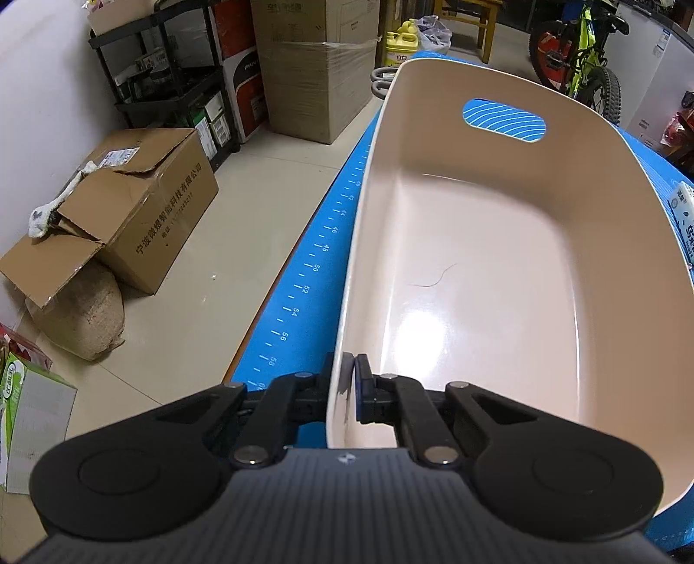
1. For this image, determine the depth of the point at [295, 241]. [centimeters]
about 83.1 cm
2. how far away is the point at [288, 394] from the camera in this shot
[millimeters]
about 88 mm
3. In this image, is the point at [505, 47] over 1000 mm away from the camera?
yes
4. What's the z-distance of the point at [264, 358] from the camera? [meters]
about 0.210 m
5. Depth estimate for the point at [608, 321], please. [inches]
about 7.6 in
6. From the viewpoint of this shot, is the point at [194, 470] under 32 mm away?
no
